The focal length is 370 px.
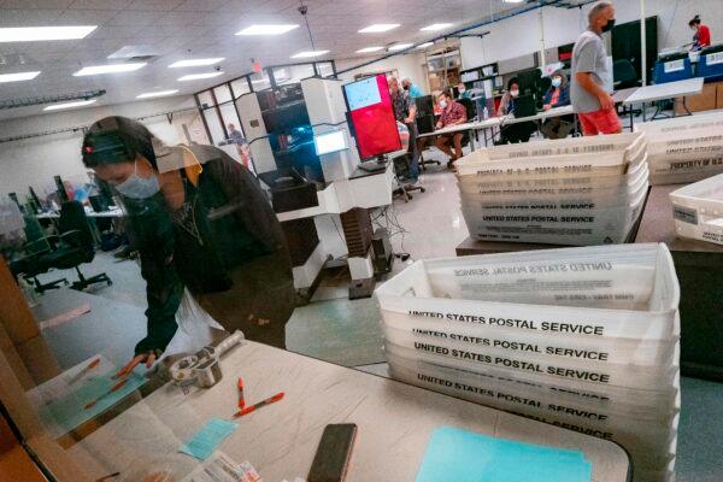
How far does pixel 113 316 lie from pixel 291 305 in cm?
90

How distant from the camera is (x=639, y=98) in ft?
11.9

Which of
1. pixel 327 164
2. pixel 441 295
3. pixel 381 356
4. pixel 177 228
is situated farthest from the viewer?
pixel 327 164

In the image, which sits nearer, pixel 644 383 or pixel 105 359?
pixel 644 383

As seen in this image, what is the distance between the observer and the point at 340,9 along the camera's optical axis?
6215mm

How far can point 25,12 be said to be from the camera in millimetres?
2762

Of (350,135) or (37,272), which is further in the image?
(350,135)

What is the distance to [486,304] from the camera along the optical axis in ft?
1.91

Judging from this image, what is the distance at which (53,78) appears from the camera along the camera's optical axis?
681 mm

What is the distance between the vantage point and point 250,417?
2.37 ft

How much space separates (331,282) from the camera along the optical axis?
10.8ft

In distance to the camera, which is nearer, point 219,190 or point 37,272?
point 37,272

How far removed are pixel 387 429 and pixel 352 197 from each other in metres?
2.39

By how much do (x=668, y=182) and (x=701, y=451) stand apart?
85 centimetres

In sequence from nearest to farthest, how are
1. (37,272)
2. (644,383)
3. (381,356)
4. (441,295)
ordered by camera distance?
(644,383) < (37,272) < (441,295) < (381,356)

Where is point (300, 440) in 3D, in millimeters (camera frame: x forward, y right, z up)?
(641, -104, -341)

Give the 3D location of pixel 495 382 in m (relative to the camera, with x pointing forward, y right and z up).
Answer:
(0.62, 0.22, -0.23)

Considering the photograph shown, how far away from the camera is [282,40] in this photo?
24.7 feet

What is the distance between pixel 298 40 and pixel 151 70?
7870 mm

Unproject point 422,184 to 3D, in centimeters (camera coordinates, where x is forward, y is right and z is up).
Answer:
(598, 97, 89)

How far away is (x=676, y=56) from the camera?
19.2ft

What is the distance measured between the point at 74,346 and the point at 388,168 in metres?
2.58

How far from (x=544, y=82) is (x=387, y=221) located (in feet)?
12.7
